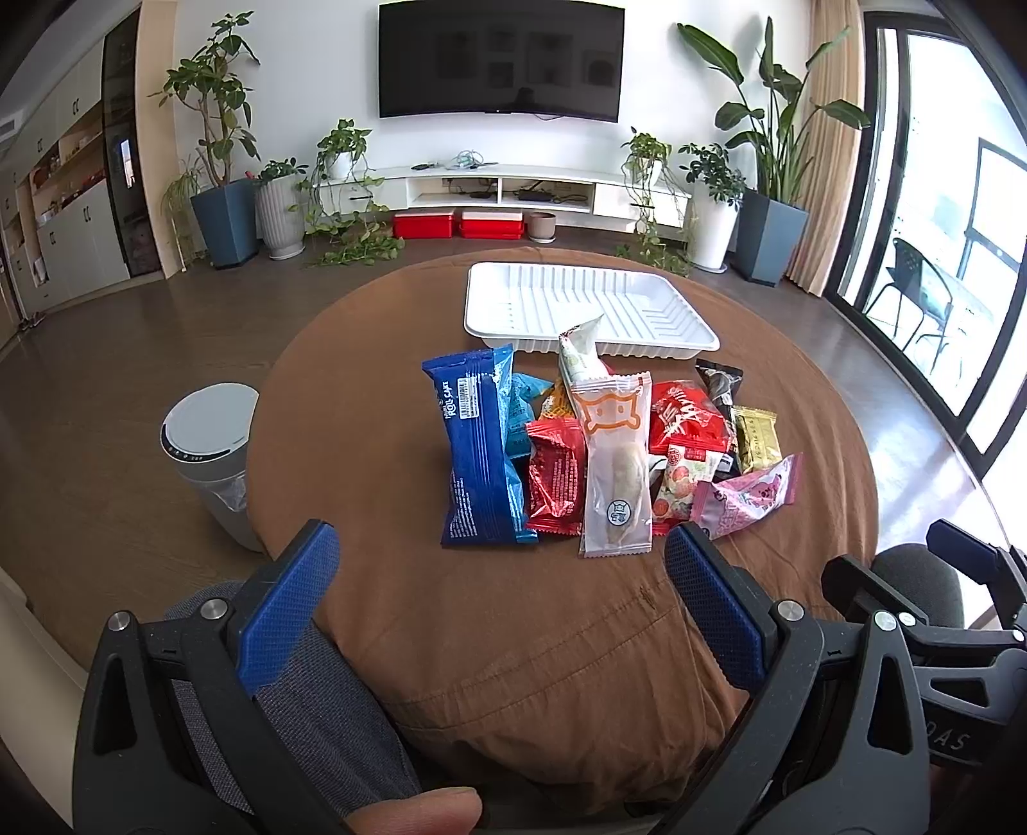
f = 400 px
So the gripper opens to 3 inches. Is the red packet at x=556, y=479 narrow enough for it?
yes
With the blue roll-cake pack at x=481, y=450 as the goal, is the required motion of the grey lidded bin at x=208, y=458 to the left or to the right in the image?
right
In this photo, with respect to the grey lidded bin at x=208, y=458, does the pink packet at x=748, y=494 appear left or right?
right
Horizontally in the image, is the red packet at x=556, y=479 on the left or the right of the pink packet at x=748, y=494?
left
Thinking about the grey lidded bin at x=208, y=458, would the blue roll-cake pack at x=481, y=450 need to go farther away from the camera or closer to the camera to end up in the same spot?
farther
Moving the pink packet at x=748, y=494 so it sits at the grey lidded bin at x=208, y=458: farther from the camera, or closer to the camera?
farther
